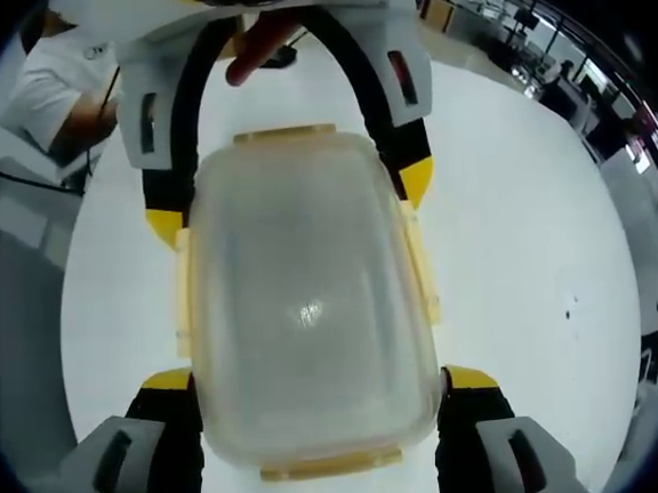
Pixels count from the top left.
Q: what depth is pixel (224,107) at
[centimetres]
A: 24.6cm
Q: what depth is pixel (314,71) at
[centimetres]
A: 29.0cm
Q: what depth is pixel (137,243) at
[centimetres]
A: 17.3cm
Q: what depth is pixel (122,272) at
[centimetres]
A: 16.2cm
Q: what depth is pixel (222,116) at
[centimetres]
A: 23.8cm
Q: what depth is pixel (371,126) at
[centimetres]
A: 9.9cm
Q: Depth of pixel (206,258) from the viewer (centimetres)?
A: 12.6cm
